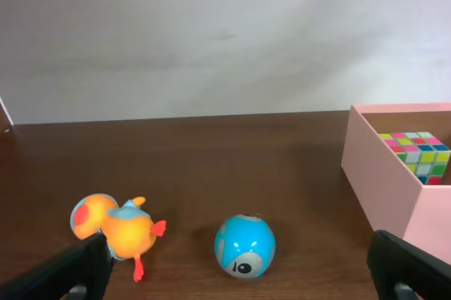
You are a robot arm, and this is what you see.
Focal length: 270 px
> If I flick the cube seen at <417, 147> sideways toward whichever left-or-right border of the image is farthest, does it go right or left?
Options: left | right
left
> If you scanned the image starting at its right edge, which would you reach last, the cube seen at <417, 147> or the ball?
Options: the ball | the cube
the ball
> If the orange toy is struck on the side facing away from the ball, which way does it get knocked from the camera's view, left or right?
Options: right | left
right
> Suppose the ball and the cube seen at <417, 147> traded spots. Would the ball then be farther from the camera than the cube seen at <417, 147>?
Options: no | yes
yes
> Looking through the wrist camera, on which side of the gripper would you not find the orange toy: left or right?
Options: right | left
right
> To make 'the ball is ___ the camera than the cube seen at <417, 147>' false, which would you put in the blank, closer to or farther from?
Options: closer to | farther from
farther from
